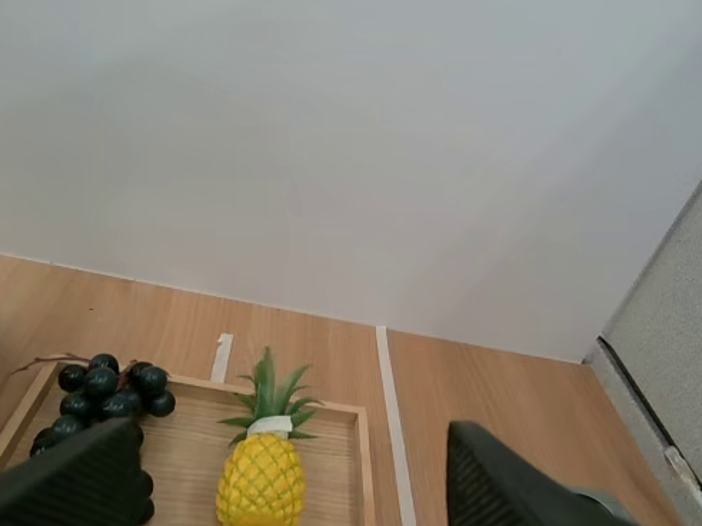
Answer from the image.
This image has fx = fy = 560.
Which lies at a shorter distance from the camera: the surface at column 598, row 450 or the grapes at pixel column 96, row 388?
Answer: The grapes at pixel column 96, row 388.
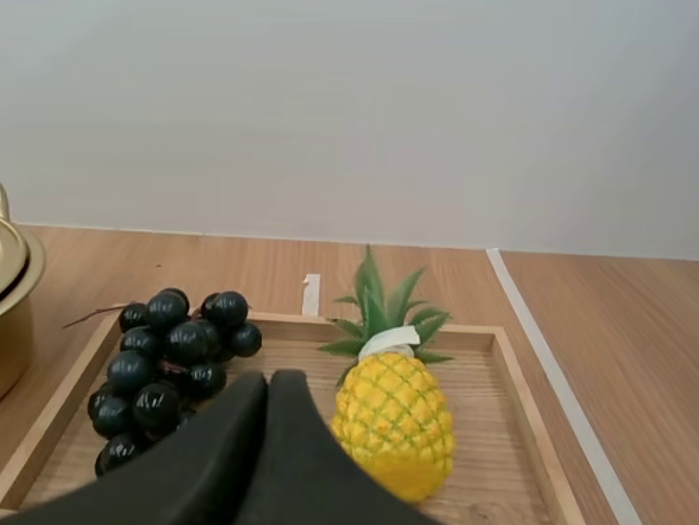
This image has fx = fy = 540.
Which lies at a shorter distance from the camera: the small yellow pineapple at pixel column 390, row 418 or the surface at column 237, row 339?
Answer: The small yellow pineapple at pixel column 390, row 418.
